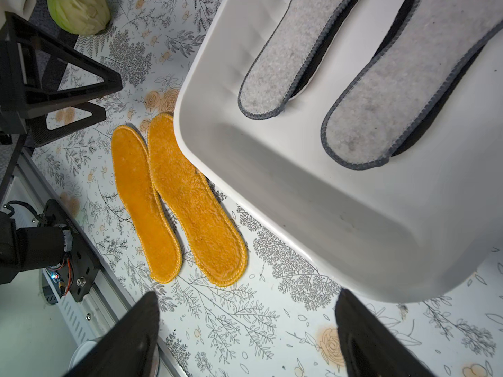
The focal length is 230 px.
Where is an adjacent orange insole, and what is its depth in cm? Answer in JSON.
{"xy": [180, 183], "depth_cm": 29.8}
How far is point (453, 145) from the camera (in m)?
0.183
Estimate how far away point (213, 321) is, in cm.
25.9
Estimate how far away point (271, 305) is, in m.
0.232
